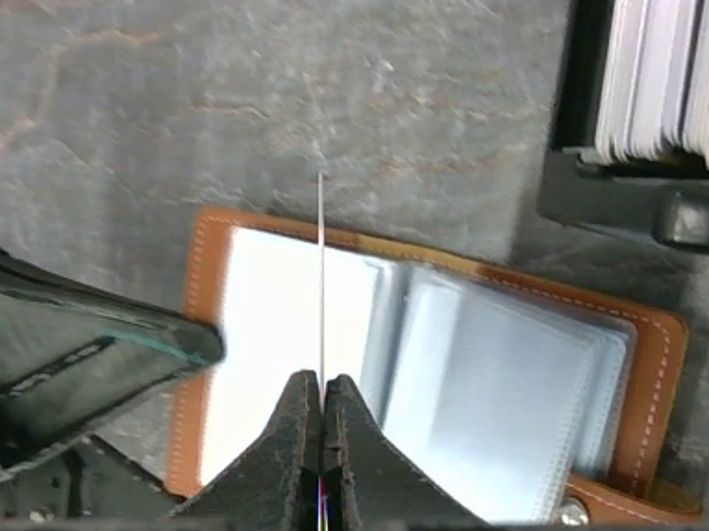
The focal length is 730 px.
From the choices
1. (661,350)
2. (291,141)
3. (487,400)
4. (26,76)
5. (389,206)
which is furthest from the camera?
(26,76)

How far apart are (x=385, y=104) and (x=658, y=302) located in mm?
100

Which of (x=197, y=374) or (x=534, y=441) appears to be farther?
(x=197, y=374)

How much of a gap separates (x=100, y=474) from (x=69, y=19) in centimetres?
21.1

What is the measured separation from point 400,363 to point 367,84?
89 mm

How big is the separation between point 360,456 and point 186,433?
0.571ft

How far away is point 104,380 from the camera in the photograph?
0.777 ft

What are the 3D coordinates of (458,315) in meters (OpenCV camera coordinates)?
(0.029, 0.014, 0.202)

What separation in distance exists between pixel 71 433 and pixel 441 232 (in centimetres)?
13.6

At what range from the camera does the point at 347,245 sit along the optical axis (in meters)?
0.230

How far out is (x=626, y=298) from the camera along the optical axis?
0.615ft

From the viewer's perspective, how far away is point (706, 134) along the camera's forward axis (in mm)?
124

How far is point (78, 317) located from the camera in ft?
0.761

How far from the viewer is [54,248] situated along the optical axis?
0.348m

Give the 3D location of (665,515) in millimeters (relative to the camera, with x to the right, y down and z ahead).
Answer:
(71, 57, 165)

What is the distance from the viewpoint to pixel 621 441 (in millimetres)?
182

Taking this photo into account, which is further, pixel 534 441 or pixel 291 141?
pixel 291 141

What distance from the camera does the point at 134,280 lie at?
312mm

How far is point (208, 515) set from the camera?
7.7cm

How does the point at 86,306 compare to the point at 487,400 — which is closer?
the point at 487,400

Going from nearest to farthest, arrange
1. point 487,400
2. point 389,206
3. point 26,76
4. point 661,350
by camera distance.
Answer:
point 661,350, point 487,400, point 389,206, point 26,76

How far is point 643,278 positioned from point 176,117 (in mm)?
188

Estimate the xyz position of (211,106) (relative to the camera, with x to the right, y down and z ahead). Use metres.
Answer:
(-0.054, -0.060, 0.277)
